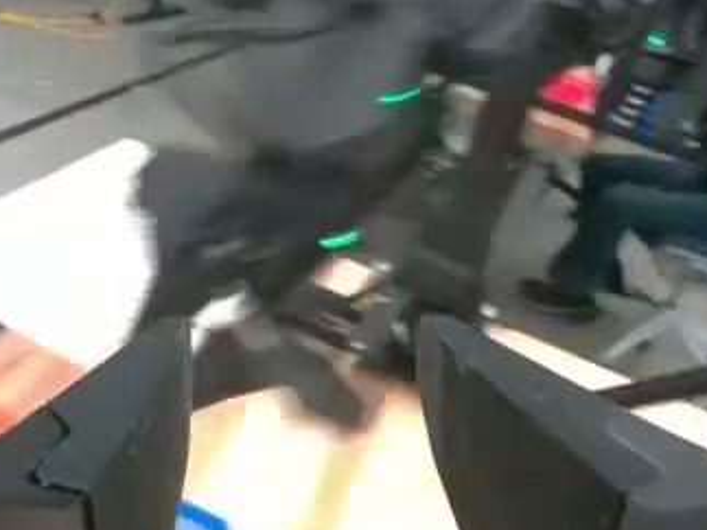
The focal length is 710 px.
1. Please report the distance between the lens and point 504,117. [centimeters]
60.4
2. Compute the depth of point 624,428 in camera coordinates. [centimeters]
7.5
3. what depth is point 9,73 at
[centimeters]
336.4
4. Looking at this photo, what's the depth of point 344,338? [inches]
30.9
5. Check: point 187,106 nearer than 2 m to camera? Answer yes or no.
no
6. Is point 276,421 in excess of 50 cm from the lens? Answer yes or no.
yes
